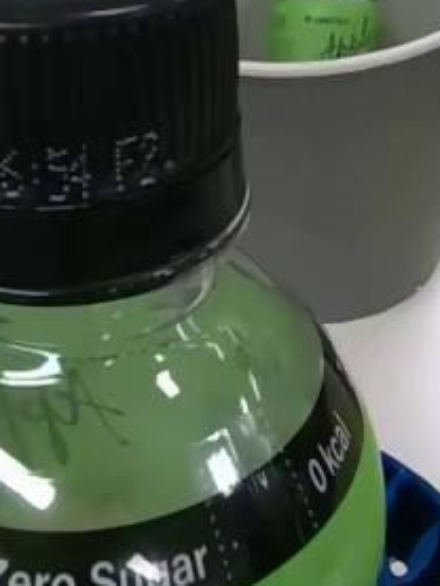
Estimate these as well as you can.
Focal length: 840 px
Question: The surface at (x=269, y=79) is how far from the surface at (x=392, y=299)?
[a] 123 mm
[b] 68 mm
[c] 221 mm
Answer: c

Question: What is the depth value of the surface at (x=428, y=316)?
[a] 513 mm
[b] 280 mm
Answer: a

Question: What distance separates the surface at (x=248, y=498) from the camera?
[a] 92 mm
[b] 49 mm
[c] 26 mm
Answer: a

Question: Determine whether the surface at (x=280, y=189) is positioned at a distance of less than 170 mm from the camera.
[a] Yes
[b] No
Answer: b

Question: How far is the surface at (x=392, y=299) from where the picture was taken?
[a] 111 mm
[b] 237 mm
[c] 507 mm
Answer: c

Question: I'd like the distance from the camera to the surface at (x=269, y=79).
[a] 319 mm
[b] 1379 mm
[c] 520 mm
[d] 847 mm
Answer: a

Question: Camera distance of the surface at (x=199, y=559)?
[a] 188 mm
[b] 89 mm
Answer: b

